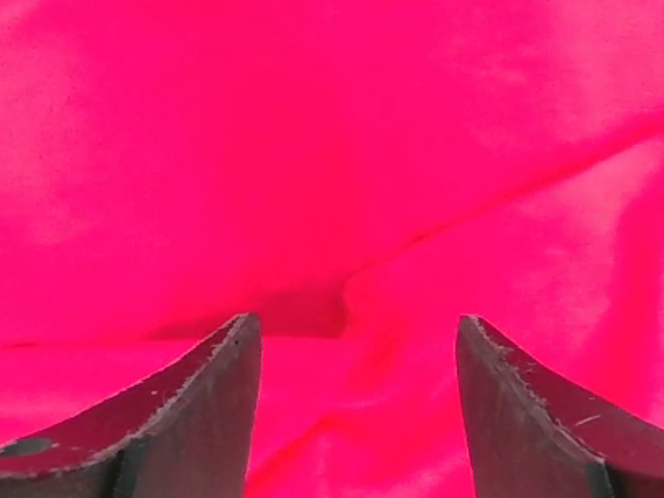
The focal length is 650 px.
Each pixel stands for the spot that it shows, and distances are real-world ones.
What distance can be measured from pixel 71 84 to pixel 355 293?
0.399 ft

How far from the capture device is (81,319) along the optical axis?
0.235 meters

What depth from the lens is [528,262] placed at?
0.219 meters

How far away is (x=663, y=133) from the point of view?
21.2 centimetres

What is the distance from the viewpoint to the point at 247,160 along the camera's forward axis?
0.223 m

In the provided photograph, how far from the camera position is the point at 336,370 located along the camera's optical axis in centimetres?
22.6

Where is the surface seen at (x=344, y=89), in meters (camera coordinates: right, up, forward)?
(0.004, 0.054, 0.219)

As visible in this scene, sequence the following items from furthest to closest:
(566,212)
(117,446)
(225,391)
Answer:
1. (566,212)
2. (225,391)
3. (117,446)

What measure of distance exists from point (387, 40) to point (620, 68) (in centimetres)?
7.9

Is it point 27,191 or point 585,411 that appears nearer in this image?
point 585,411

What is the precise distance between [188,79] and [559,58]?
4.94 inches

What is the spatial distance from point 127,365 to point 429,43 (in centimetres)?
15.4

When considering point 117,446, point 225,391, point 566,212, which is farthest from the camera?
point 566,212

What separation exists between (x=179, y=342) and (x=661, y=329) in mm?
171

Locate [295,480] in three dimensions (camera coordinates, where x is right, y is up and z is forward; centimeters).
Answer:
(-1.3, -8.3, 23.0)

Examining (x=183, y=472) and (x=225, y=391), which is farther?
(x=225, y=391)

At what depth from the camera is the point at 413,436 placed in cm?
22.3

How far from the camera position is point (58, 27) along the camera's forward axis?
223 mm

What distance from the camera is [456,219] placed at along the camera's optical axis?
0.221m

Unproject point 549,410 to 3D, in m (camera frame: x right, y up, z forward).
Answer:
(0.030, -0.023, 0.088)

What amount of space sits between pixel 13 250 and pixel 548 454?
21.3cm

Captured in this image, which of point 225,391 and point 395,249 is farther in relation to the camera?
point 395,249

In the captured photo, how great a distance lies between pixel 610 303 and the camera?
22.2 centimetres
